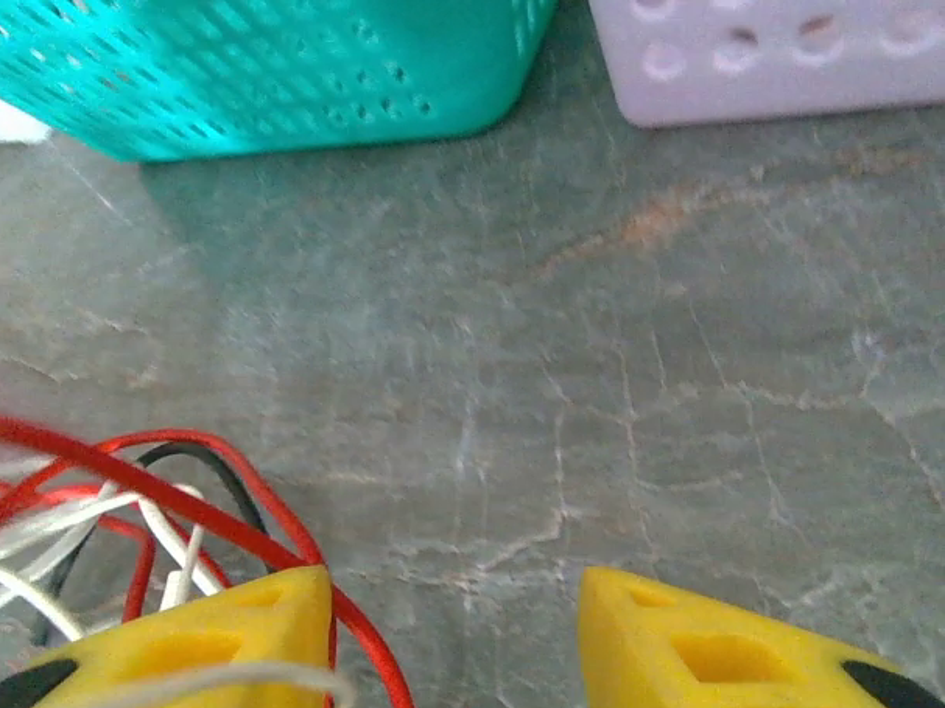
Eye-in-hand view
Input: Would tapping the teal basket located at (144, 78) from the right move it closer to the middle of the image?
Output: no
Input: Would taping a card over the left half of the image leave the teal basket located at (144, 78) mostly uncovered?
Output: no
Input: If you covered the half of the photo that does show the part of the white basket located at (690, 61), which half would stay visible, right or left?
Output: left
